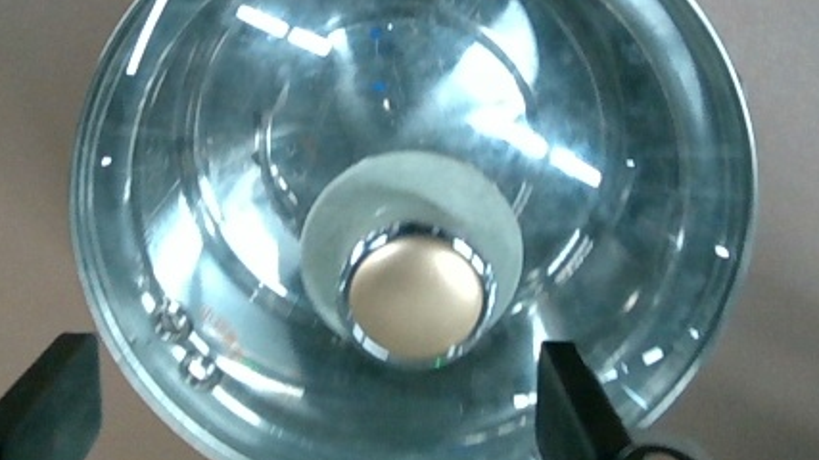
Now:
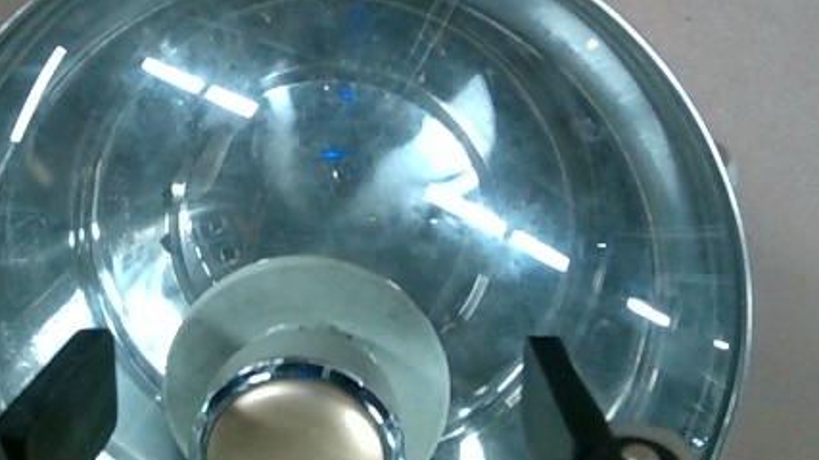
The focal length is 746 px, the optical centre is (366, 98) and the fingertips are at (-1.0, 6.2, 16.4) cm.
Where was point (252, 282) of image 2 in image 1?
[369, 172]
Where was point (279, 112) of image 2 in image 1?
[348, 47]
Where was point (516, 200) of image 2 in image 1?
[557, 122]
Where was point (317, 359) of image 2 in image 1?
[428, 221]
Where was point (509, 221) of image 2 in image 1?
[550, 141]
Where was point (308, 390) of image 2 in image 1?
[423, 245]
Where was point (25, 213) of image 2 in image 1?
[154, 135]
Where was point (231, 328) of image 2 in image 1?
[357, 205]
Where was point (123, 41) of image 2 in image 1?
out of view
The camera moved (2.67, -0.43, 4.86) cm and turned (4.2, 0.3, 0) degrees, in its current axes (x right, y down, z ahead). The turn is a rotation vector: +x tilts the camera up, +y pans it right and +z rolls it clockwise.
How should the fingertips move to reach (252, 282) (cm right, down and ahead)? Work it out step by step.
In image 1: (369, 172)
Lens distortion: small
With the camera's turn undone = (369, 172) rotated by (-4.2, -0.3, 0) degrees = (365, 228)
Disparity in x = 365 - 252 = 113 px
Pixels from centre = 365 - 366 = -1 px
Depth = (focal length * move right - pixels from centre * move ahead) / disparity = (746 * 2.67 - (-1) * 4.86) / 113 = (1991.82 - (-4.86)) / 113 = 1996.68 / 113 = 17.7 cm
Right of the camera = (x - centre x) * depth / focal length = (252 - 366) * 17.7 / 746 = -2.7 cm
Down from the camera = (y - centre y) * depth / focal length = (282 - 98) * 17.7 / 746 = 4.4 cm
Offset = (right, down, depth) - fingertips = (-2.7, 4.4, 17.7) - (-1.0, 6.2, 16.4) = (-1.7, -1.8, 1.3) cm
Would the fingertips close on that exact spot? maybe
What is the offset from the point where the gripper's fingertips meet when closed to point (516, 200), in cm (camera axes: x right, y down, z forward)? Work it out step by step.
In image 1: (557, 122)
Lens distortion: small
With the camera's turn undone = (557, 122) rotated by (-4.2, -0.3, 0) degrees = (554, 177)
Disparity in x = 554 - 516 = 38 px
Pixels from centre = 554 - 366 = 188 px
Depth = (focal length * move right - pixels from centre * move ahead) / disparity = (746 * 2.67 - 188 * 4.86) / 38 = (1991.82 - 913.68) / 38 = 1078.14 / 38 = 28.4 cm
Right of the camera = (x - centre x) * depth / focal length = (516 - 366) * 28.4 / 746 = 5.7 cm
Down from the camera = (y - centre y) * depth / focal length = (200 - 98) * 28.4 / 746 = 3.9 cm
Offset = (right, down, depth) - fingertips = (5.7, 3.9, 28.4) - (-1.0, 6.2, 16.4) = (6.7, -2.3, 12.0) cm
Would the fingertips close on that exact spot? no
